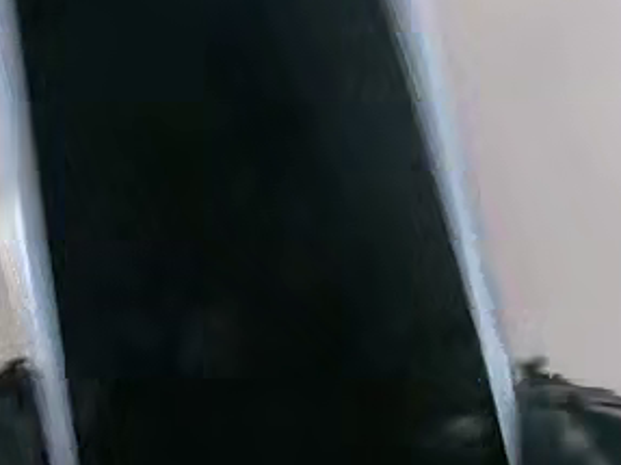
What's the depth to point 115,156? In cm, please. Answer in JSON.
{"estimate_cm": 9.9}
Of point 167,450 and point 596,271, which lies nearer to the camera? Answer in JSON.
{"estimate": "point 167,450"}
Range to point 297,269? In cm, please. Answer in JSON.
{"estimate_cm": 9.9}
distance from point 297,269 to point 544,109? In cm, please. Answer in JSON.
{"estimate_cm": 4.2}
What's the camera's distance to point 544,109? In cm, please. Answer in JSON.
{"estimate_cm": 11.9}
From the camera, how far is point 596,213? In cm, please. Answer in JSON.
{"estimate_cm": 11.6}
Any idea how far point 115,156 is from point 596,213? In cm, please. Answer in JSON.
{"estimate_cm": 6.2}
